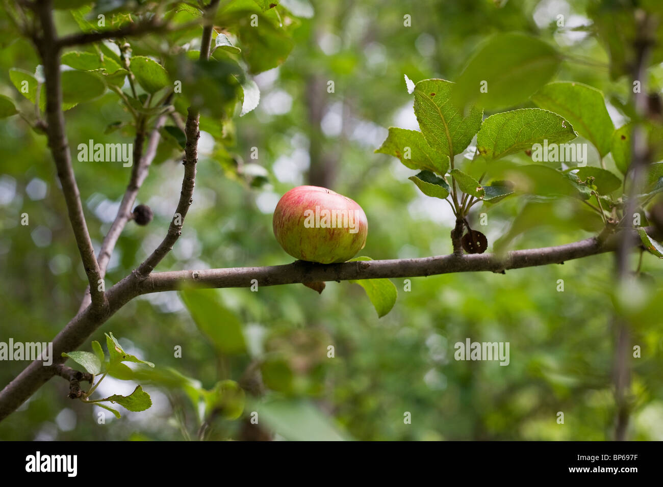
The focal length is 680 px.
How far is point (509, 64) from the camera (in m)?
0.31
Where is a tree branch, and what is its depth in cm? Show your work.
Position in the image: (128, 195)
Edges: (79, 312), (163, 114)
Apparent size = √((163 - 79)² + (312 - 114)²) = 215 px
Physical size ≈ 16.7 cm
Depth = focal length · physical size / apparent size = 680 · 16.7 / 215 = 52.8 cm
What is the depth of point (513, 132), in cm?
43.3
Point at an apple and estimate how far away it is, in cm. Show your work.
Position in the image: (320, 225)
Edges: (274, 213), (365, 237)
Apparent size = √((365 - 274)² + (237 - 213)²) = 94 px
Physical size ≈ 6.1 cm
Depth = focal length · physical size / apparent size = 680 · 6.1 / 94 = 44.1 cm
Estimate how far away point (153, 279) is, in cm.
42.0
